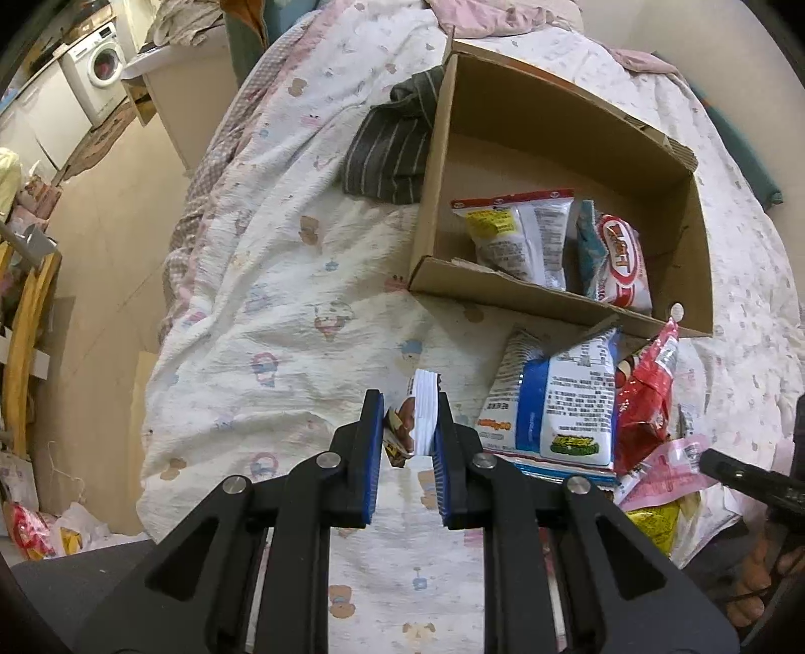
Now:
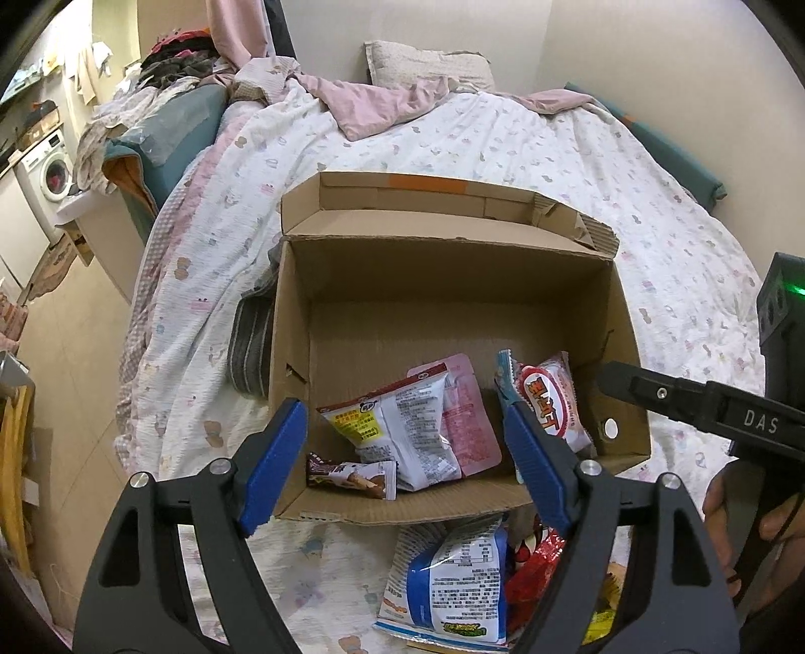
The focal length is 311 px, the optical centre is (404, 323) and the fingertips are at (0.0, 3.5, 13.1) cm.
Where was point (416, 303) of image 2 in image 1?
[532, 157]
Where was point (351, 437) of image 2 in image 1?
[478, 235]
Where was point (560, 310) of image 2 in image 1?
[643, 207]
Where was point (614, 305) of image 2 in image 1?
[690, 207]
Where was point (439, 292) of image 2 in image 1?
[556, 152]
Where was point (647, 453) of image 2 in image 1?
[708, 331]
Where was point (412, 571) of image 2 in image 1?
[528, 369]
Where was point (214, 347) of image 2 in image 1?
[321, 156]
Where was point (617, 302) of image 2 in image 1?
[693, 205]
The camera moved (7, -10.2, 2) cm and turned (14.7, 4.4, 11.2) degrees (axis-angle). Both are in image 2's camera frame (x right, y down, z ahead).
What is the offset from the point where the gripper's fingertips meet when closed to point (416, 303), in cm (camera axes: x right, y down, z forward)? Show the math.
Match in image 1: (532, 157)
Lens distortion: too large to triangulate
Depth by eye ≈ 30.5 cm
Right of the camera = (x - centre x) × depth / focal length = (416 - 404) × 30.5 / 311 = 1.2 cm
Down from the camera = (y - centre y) × depth / focal length = (303 - 323) × 30.5 / 311 = -2.0 cm
Offset = (right, down, depth) - fingertips = (1.2, -2.0, 30.5) - (0.0, 3.5, 13.1) = (1.2, -5.5, 17.4) cm
Would closing now pinch that exact spot? no
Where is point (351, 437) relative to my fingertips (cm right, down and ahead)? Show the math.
Match in image 1: (478, 235)
Lens distortion: too large to triangulate
Depth by eye ≈ 21.8 cm
Right of the camera ≈ -3.9 cm
Down from the camera ≈ 8.5 cm
Offset = (right, down, depth) - fingertips = (-3.9, 8.5, 21.8) - (0.0, 3.5, 13.1) = (-3.9, 5.0, 8.7) cm
Would closing now pinch that exact spot? no
